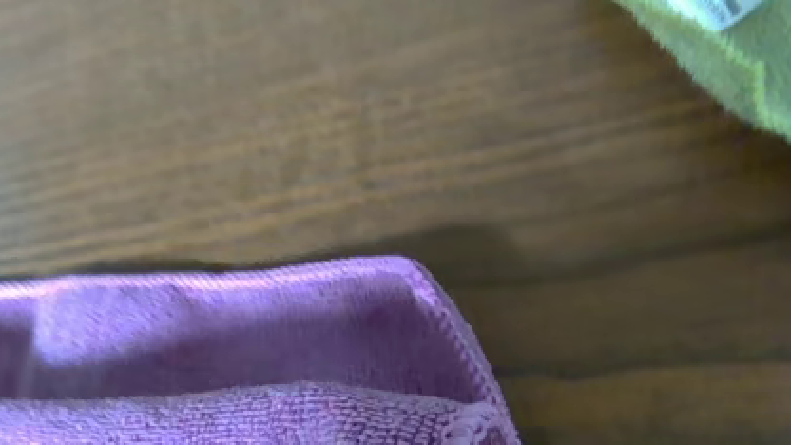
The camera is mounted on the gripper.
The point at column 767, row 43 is 17 mm above the table.
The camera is 165 mm above the table.
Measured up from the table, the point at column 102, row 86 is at 0 mm.
